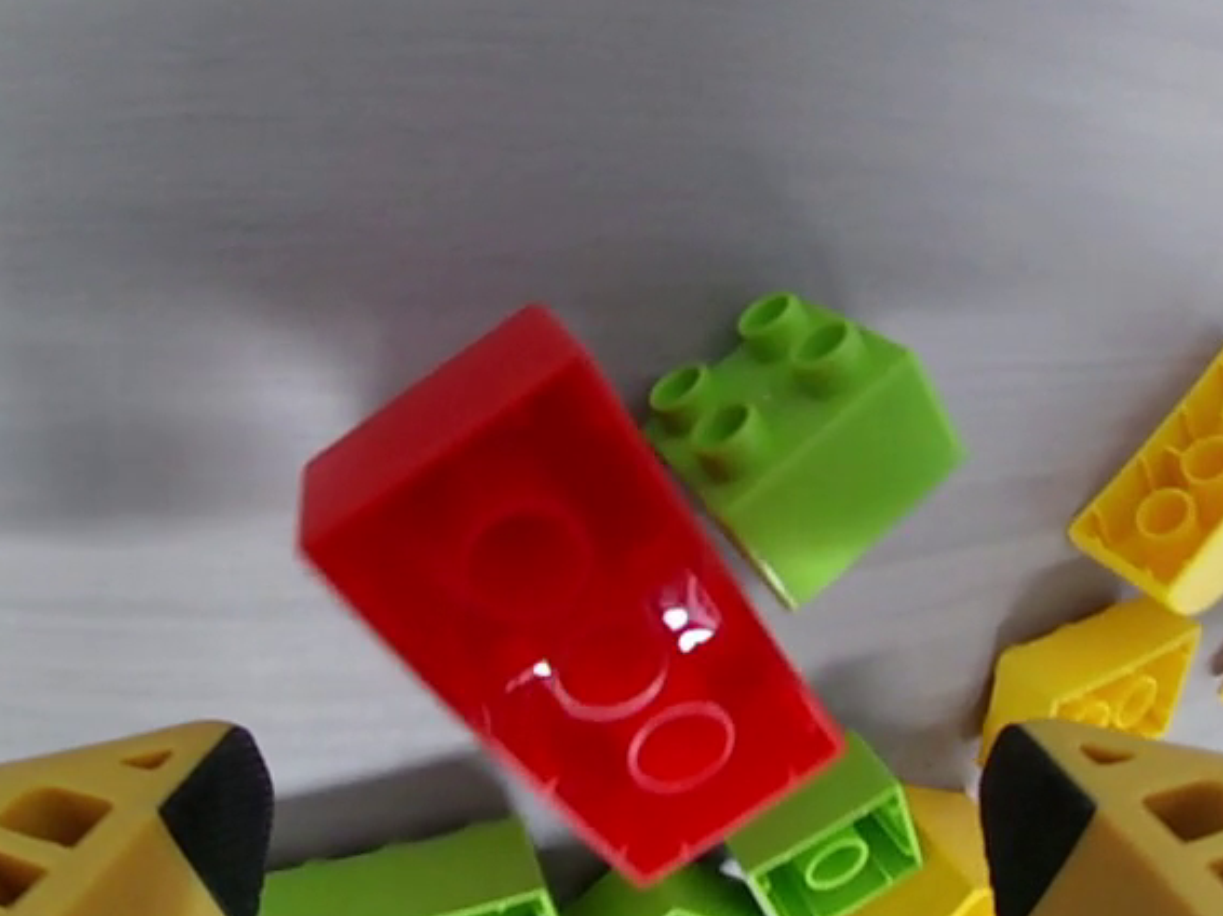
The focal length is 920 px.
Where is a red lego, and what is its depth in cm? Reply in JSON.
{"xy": [500, 521], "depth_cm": 8.1}
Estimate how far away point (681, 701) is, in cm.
9.2
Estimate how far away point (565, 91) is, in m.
0.12
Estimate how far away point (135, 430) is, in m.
0.11
